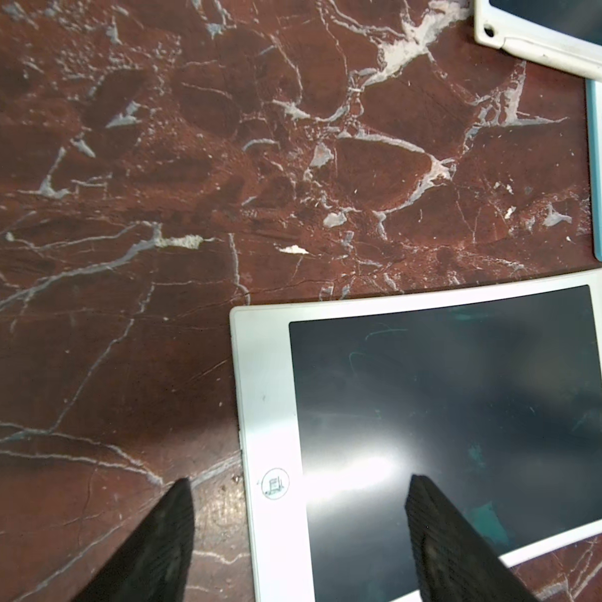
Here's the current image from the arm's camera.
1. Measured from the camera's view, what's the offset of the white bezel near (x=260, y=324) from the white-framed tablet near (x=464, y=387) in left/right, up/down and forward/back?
113 millimeters left, 36 millimeters up, 31 millimeters back.
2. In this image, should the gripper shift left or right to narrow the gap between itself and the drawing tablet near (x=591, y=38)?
Right.
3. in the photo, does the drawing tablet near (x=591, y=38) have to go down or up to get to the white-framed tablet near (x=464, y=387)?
Down.
